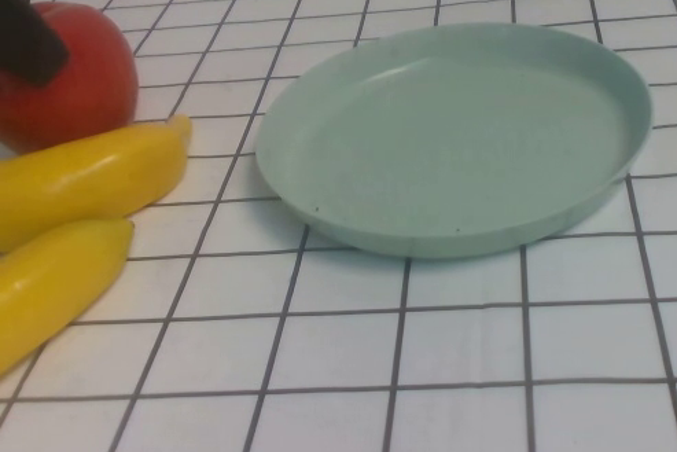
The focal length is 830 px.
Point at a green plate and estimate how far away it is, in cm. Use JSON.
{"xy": [453, 131], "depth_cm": 43.0}
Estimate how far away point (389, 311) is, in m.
0.337
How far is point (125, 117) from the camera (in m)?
0.447
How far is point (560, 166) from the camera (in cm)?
39.5
